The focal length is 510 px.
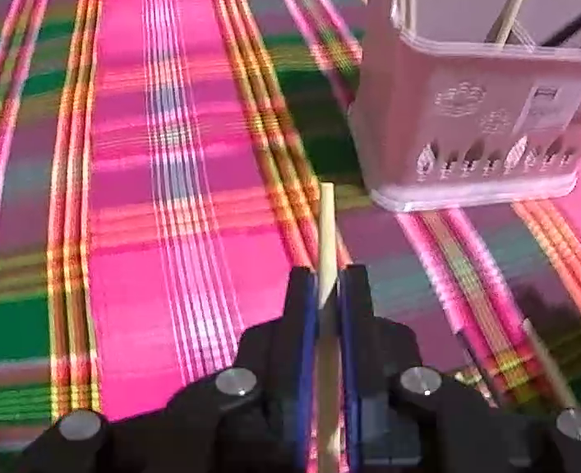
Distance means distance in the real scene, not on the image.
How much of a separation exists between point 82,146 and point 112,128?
0.024 meters

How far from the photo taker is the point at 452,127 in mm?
244

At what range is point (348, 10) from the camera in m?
0.422

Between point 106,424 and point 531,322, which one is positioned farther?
point 531,322

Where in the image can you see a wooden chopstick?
[326, 234]

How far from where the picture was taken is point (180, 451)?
2.75 inches

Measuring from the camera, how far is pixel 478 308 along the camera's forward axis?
249mm

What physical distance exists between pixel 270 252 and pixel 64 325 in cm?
11.4

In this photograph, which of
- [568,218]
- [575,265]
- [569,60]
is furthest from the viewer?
[568,218]

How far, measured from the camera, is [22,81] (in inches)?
13.54

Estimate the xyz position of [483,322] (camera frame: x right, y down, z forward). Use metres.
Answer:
(0.097, 0.047, 0.244)

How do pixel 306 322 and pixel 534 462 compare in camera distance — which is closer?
pixel 534 462

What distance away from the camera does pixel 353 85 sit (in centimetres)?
35.5

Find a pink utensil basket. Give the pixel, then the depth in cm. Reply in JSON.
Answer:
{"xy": [495, 112], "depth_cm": 23.8}

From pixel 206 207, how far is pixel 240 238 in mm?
29

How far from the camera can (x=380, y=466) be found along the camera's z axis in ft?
0.234

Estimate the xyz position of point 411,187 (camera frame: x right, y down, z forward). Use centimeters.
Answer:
(6.9, -2.7, 28.2)

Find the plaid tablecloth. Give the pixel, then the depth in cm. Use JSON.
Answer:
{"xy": [2, 210], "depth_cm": 27.2}

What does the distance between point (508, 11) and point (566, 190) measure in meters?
0.129

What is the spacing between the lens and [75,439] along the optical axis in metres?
0.069
